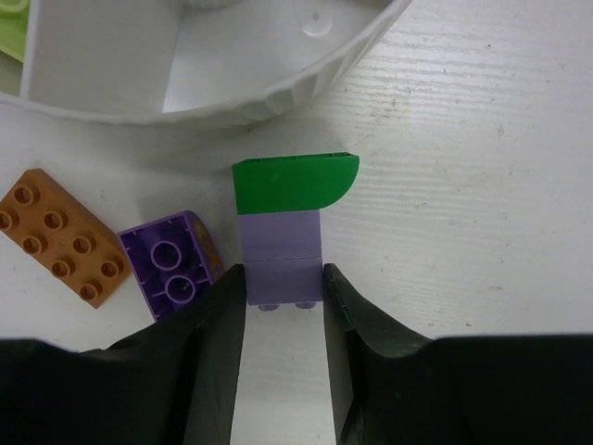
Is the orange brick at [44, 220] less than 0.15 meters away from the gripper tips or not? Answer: Yep
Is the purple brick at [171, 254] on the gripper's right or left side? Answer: Left
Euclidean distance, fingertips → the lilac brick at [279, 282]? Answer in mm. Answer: ~5 millimeters
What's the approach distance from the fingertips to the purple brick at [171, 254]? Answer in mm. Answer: ~12 millimeters
